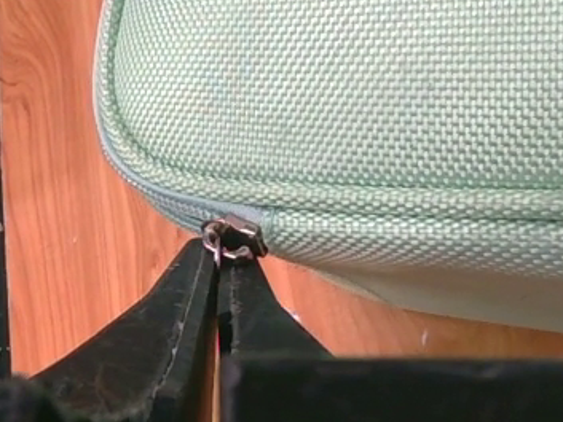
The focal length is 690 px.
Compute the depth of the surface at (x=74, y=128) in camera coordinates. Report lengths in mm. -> around 281 millimetres
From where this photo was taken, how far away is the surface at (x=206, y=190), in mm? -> around 131 millimetres
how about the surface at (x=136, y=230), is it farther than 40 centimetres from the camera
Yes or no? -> no
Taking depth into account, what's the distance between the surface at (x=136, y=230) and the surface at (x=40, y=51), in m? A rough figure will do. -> around 0.11 metres
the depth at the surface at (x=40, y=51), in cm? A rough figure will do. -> around 30 centimetres
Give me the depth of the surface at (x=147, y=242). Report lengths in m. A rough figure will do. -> around 0.25 metres
